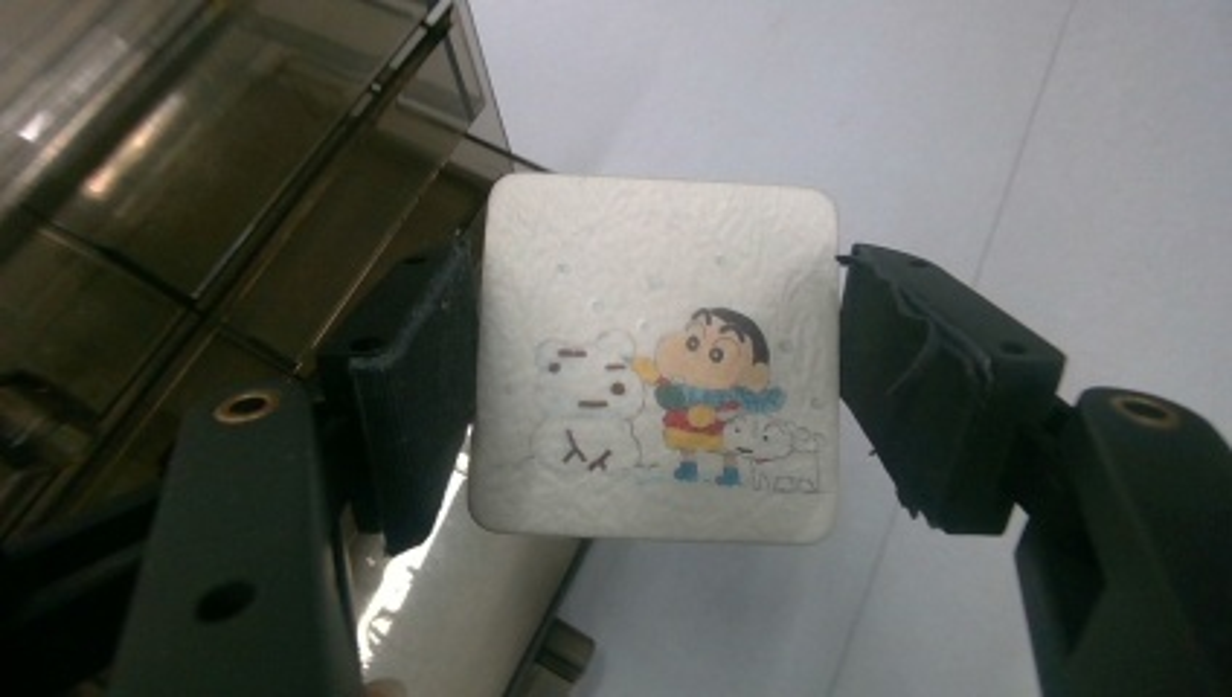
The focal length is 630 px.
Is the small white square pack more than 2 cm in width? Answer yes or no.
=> yes
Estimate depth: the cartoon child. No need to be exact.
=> 9 cm
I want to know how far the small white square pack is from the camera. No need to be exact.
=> 9 cm
